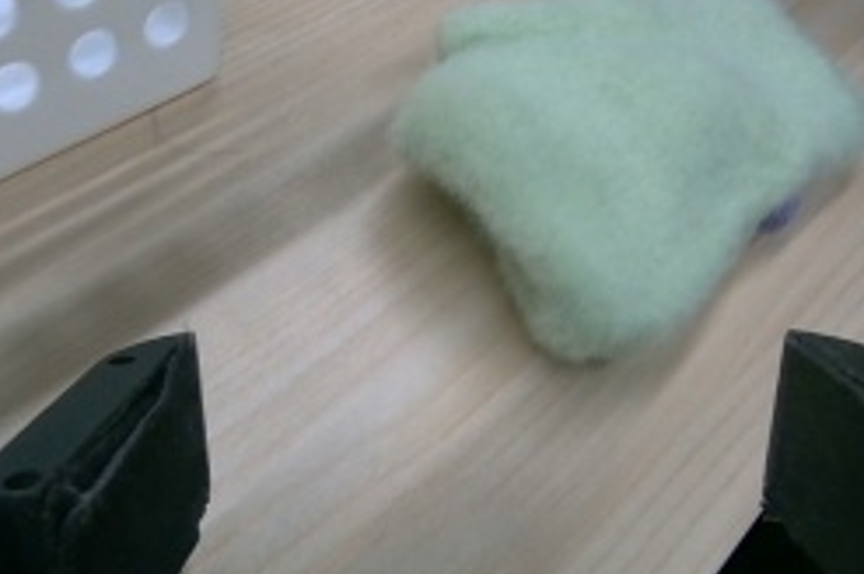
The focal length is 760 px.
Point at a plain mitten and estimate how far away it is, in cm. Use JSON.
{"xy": [634, 145], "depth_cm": 14.4}
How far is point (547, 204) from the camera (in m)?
0.139
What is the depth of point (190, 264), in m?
0.143
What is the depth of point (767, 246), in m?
0.175
